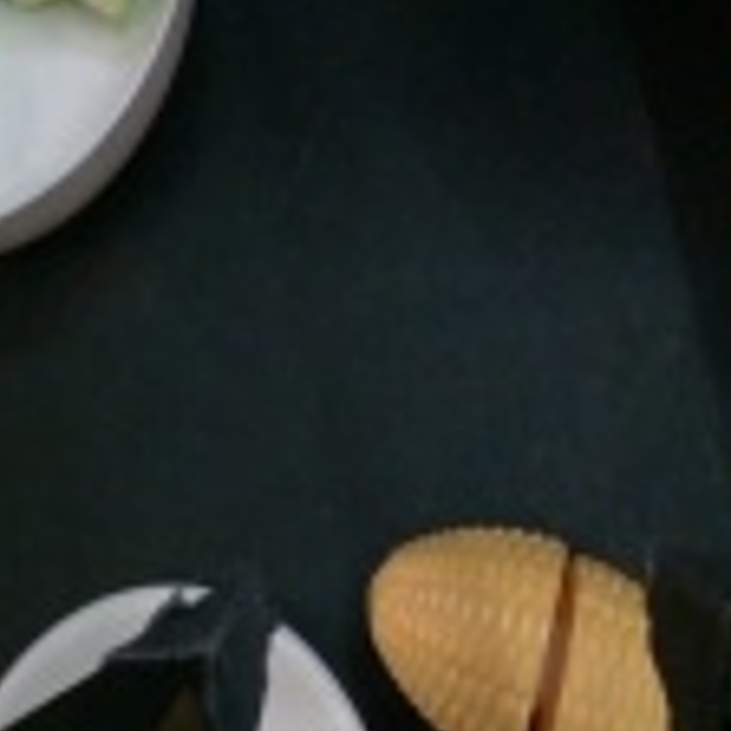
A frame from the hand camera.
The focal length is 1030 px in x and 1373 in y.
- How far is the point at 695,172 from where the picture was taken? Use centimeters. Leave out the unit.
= 25.7
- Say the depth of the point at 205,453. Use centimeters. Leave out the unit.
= 24.1
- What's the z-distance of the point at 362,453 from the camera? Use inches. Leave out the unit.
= 9.5
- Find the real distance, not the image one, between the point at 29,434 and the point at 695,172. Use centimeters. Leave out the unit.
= 16.8
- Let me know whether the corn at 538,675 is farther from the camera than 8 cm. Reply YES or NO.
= YES.
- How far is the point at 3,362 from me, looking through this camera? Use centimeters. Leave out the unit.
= 24.6
